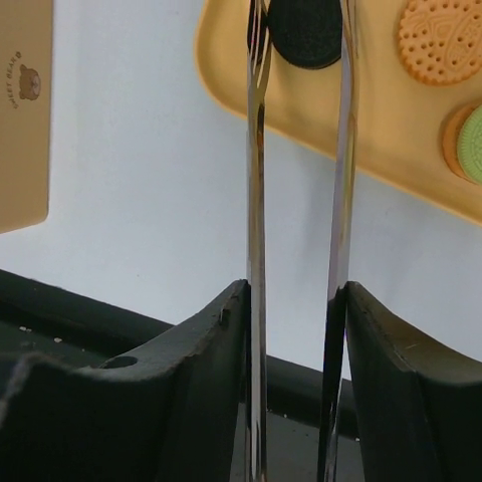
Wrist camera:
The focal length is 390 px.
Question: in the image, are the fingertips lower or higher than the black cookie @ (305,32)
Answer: lower

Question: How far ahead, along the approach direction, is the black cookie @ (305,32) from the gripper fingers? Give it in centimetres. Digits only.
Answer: 12.0

